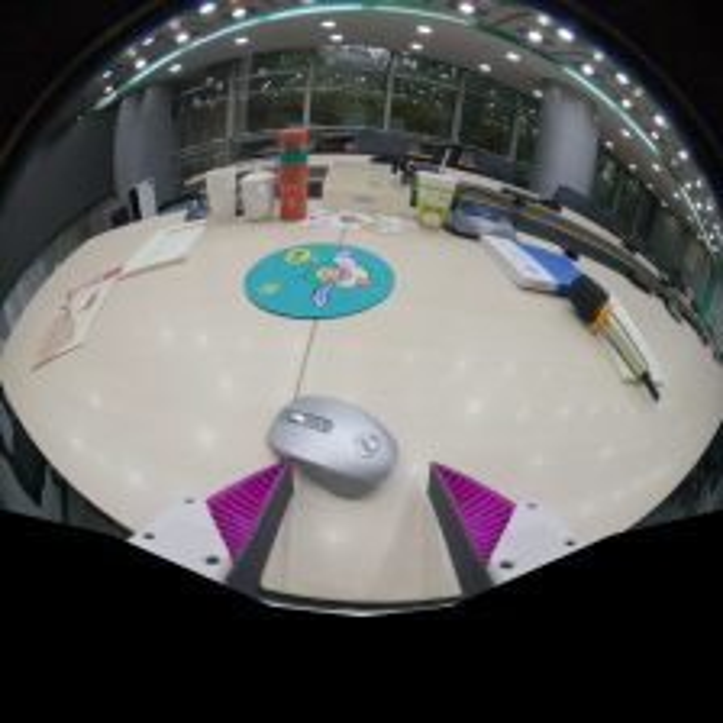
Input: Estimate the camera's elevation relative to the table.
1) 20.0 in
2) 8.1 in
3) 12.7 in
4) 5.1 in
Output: 2
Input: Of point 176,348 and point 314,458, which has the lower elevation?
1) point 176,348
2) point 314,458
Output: 1
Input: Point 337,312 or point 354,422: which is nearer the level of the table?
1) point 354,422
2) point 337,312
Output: 2
